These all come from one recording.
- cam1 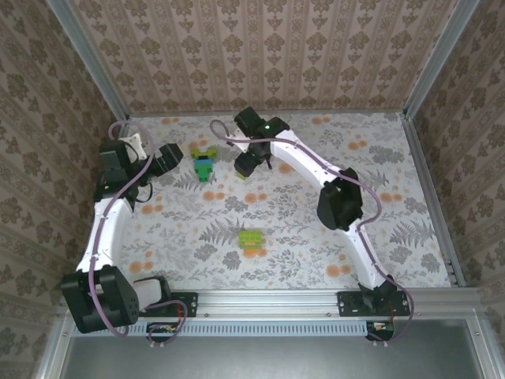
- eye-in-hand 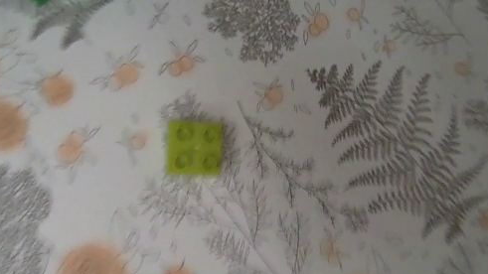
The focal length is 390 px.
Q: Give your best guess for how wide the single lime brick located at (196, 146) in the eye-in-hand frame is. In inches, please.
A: 1.3 inches.
